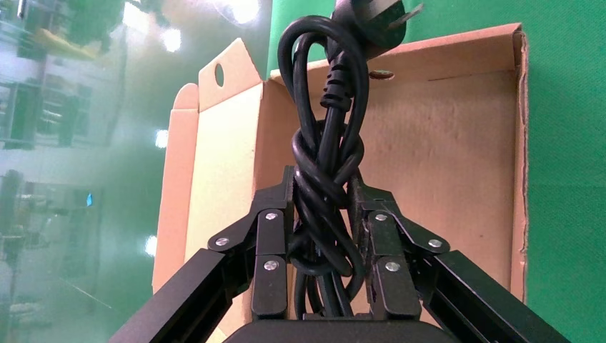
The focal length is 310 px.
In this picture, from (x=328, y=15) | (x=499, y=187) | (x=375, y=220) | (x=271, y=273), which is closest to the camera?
(x=271, y=273)

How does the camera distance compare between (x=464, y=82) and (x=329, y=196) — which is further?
(x=464, y=82)

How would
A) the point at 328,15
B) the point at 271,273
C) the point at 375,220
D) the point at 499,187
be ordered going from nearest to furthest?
the point at 271,273 → the point at 375,220 → the point at 499,187 → the point at 328,15

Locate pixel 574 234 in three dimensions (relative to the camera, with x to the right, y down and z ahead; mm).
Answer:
(167, 36, 190)

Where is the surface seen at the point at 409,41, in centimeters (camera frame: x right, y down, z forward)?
(8.7, -11.0, 25.3)

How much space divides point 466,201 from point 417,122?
7.0cm

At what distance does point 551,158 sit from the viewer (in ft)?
0.653

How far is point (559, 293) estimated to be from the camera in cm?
19.2

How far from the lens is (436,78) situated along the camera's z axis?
0.238 m

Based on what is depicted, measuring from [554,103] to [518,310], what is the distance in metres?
0.179

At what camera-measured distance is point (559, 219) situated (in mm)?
195

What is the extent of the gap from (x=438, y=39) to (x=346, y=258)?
15.3 cm

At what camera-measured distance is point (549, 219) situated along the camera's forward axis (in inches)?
7.77

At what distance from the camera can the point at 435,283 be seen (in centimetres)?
10.5

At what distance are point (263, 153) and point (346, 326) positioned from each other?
212 millimetres

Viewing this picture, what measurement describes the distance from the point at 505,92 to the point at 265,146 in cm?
18.6

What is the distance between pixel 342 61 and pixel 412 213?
0.150 meters

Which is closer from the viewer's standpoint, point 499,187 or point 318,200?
point 318,200

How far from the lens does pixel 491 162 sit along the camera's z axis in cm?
21.6

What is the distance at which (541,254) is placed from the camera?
198 millimetres

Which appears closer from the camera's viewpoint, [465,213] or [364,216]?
[364,216]

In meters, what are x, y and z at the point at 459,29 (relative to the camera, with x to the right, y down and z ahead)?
(0.118, -0.110, 0.233)

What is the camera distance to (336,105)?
0.138m
